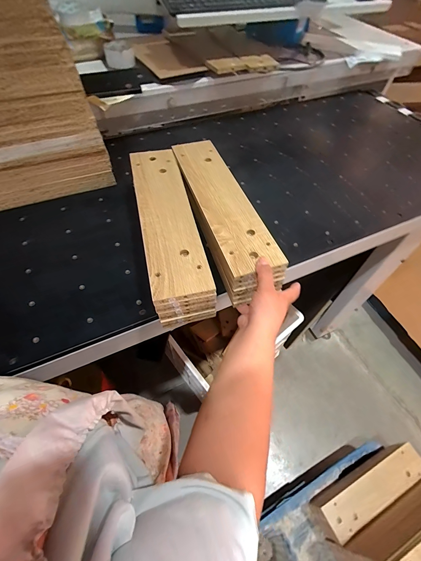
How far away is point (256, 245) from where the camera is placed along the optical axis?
0.44 metres

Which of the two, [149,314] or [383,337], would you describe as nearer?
[149,314]

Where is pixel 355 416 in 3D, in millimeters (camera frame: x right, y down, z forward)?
(635, 594, 1190)

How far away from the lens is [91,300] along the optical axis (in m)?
0.48

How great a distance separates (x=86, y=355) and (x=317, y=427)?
1.11m

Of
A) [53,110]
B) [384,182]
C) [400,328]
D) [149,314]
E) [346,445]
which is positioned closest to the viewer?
[149,314]

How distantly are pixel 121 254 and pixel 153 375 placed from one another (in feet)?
3.99

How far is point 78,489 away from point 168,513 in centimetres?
8.7

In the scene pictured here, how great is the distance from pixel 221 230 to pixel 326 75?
0.84 metres

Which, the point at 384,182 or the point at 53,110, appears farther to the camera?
the point at 384,182

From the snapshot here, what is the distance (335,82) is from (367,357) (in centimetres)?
121.4

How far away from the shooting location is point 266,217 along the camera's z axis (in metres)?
0.60

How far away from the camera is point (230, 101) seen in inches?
33.35

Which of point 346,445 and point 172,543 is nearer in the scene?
point 172,543

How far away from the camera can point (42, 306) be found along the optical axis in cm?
47.0

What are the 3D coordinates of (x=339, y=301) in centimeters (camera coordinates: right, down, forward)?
(52.7, 8.5, 110.6)

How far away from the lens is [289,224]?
596mm

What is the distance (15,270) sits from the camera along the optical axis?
50.9 cm

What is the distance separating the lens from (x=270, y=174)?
0.70m

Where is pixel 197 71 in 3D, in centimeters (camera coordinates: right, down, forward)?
(-3.7, -58.5, 76.2)

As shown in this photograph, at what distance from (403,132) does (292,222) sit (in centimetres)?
59.2

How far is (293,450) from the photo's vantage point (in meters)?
1.14

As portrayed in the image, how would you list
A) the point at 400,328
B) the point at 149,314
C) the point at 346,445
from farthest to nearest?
the point at 400,328 → the point at 346,445 → the point at 149,314
